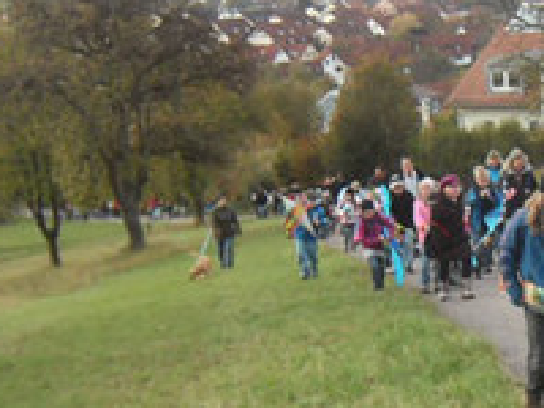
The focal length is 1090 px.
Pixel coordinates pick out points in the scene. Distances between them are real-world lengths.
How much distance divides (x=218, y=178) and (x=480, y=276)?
110 feet

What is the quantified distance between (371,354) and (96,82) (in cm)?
2886

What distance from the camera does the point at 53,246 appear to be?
48.4 m

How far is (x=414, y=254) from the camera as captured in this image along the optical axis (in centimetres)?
1735

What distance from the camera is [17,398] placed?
44.0 feet

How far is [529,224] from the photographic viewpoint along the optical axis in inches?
287

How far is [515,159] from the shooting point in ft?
48.1

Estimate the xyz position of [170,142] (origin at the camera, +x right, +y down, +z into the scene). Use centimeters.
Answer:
(-348, -224, 4174)

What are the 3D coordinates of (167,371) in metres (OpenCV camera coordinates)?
(-1.11, 1.91, 13.20)

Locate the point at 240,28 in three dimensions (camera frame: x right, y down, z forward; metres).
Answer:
(-1.03, -6.60, 42.37)

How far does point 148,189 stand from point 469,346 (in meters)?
45.8

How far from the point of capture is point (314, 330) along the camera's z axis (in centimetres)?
1320

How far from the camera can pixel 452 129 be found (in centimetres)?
5947

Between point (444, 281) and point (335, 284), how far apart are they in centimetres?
284

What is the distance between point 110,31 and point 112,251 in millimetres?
8984

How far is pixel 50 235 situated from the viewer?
49.6 m

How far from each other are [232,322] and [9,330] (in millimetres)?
5768

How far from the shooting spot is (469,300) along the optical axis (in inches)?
568
